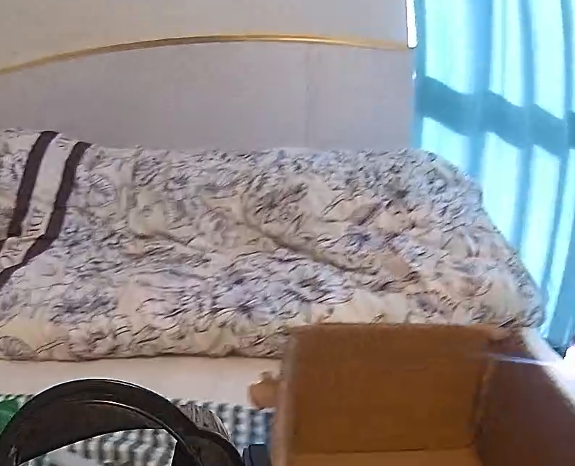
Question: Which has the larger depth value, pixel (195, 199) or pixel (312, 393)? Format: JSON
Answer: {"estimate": "pixel (195, 199)"}

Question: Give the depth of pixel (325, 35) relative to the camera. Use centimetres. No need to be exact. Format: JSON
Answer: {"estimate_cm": 126}

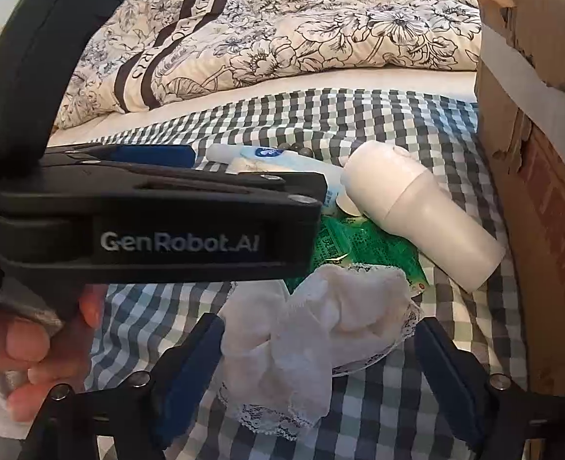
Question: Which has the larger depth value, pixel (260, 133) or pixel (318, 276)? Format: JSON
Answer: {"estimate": "pixel (260, 133)"}

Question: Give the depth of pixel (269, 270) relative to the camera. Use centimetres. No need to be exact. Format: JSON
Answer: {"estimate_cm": 8}

